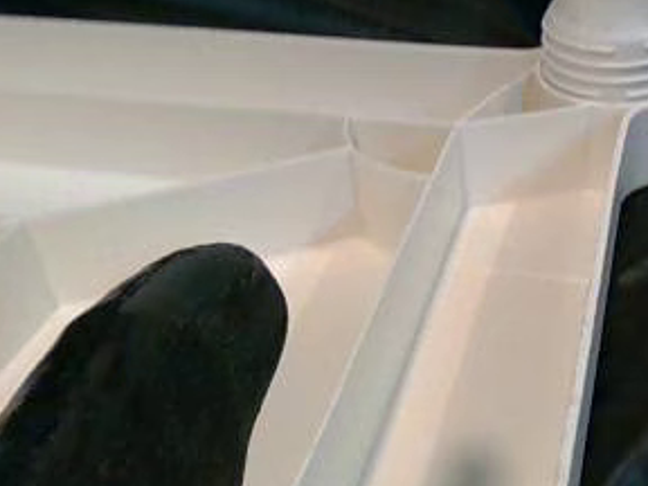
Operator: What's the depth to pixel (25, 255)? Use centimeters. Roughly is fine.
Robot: About 28 centimeters.
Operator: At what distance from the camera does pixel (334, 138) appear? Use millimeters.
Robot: About 304 millimeters.
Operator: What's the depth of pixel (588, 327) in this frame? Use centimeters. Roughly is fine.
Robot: About 23 centimeters.
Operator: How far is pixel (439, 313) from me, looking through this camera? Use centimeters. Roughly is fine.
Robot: About 27 centimeters.
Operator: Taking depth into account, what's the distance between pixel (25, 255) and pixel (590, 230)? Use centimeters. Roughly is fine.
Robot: About 17 centimeters.
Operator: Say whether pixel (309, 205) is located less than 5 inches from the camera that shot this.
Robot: No.
